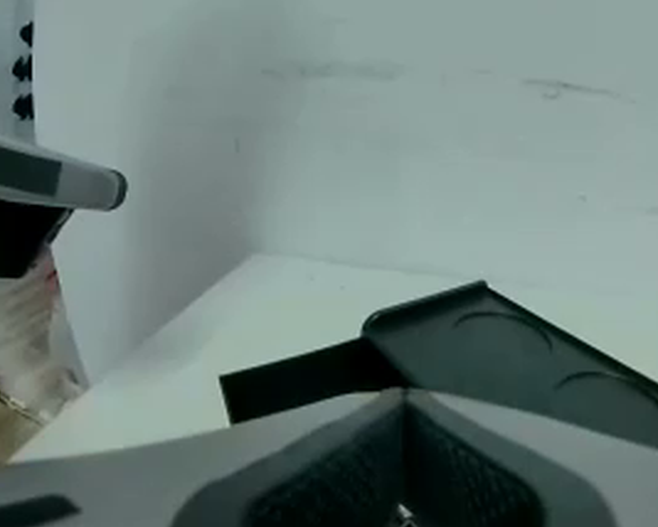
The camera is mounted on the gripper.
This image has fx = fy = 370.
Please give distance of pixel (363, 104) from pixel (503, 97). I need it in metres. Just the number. 0.195
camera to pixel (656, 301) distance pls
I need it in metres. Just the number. 0.440
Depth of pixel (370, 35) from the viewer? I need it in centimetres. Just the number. 44.7
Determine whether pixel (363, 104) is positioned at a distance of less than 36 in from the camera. yes
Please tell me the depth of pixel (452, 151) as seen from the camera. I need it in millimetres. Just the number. 473
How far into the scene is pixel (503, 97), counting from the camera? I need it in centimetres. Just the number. 42.2
